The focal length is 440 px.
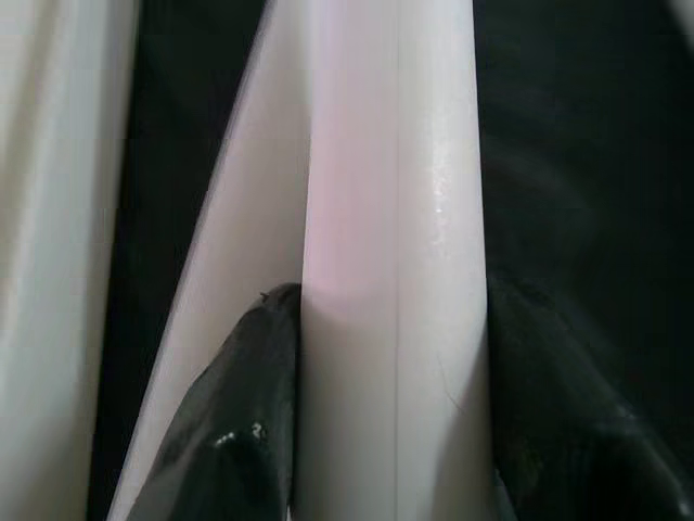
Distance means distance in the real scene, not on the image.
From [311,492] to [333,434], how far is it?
0.01 metres

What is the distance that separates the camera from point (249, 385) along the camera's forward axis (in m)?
0.06

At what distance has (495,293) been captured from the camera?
78 mm

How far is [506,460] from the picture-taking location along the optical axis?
0.07m

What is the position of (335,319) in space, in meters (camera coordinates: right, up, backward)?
(-0.002, -0.011, -0.075)

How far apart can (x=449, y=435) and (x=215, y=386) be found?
37 millimetres

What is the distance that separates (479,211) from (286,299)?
4.2cm

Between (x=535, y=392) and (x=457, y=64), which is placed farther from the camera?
(x=457, y=64)

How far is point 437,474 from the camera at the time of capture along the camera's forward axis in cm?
6.6

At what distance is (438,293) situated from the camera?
73mm

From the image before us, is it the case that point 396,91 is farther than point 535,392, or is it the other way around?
point 396,91

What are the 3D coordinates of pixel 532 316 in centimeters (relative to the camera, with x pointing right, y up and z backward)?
(3.0, -1.0, -7.0)

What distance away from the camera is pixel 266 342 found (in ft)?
0.23

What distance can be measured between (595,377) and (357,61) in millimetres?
71

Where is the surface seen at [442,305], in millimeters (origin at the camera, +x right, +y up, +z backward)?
(16, -9, -73)

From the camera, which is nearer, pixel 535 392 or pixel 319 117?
pixel 535 392

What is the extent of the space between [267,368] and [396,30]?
70 mm

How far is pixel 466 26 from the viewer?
9.6cm

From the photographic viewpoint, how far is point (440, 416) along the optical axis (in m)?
0.07

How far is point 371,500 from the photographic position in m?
0.07
